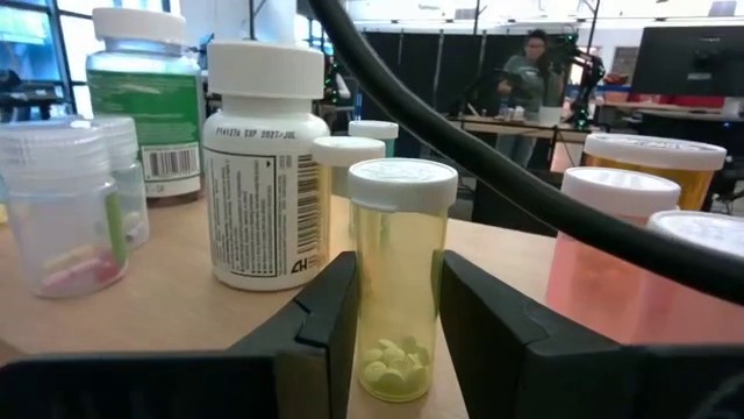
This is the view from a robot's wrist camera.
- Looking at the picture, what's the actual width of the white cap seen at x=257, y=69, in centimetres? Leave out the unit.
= 1.7
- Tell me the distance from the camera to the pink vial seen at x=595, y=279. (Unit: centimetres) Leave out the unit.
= 10.6
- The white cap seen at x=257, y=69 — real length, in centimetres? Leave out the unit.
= 4.0
